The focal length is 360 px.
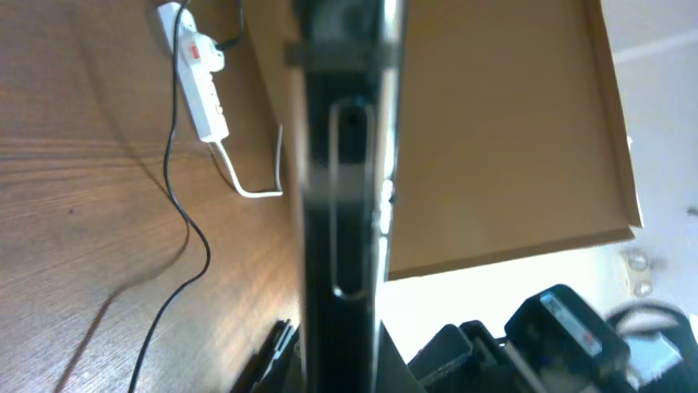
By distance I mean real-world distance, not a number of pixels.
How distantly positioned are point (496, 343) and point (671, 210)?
273.8cm

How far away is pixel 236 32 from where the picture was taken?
819 mm

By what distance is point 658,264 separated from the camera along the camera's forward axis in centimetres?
225.8

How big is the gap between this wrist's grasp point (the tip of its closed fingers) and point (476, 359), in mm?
155

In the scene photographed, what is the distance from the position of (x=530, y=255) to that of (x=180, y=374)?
2.598 ft

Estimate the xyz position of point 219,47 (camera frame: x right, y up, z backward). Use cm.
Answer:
(-20.4, 23.4, -55.2)

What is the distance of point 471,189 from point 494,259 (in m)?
0.185

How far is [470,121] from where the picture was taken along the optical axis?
82.6 centimetres

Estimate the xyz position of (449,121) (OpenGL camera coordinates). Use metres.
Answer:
(0.234, 0.177, -0.830)

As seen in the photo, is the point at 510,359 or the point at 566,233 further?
the point at 566,233

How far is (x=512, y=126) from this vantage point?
819 millimetres

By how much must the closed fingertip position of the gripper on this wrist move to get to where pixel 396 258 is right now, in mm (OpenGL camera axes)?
(118, -120, -803)

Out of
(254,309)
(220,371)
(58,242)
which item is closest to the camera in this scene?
(58,242)

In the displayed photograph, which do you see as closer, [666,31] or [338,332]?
[338,332]

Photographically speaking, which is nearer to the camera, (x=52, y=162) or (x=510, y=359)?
(x=510, y=359)

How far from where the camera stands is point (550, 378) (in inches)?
7.33

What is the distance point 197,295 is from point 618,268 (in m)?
2.702

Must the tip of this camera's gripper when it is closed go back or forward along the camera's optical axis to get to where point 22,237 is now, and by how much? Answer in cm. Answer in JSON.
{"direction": "forward", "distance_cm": 16.6}

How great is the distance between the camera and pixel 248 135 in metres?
0.727

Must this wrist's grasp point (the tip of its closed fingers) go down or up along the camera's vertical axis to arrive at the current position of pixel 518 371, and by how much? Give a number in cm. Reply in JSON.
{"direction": "down", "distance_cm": 6.6}

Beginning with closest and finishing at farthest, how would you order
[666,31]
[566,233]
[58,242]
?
[58,242] → [566,233] → [666,31]

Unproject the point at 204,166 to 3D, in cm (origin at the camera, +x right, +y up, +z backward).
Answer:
(-22.0, 4.6, -53.3)

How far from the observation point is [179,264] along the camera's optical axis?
0.422 metres

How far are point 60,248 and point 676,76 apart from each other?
281.8 centimetres

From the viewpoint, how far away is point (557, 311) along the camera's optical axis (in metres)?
0.179

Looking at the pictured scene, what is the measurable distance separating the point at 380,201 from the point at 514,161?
0.872 metres

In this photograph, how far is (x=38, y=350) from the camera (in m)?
0.253
